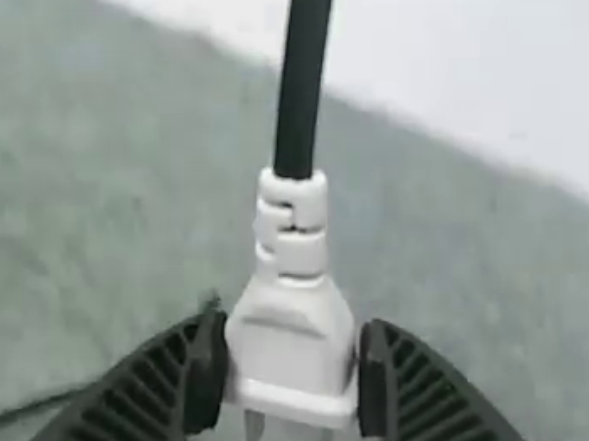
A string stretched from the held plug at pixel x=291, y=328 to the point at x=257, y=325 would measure 6 millimetres.
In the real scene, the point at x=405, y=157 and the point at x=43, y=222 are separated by 214 millimetres, point to point.
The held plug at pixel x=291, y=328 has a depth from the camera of 109 millimetres.
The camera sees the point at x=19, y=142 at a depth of 346 millimetres.
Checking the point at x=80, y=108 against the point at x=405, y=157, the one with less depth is the point at x=80, y=108.
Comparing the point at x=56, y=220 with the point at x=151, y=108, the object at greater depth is the point at x=151, y=108.
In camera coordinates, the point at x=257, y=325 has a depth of 112 millimetres.
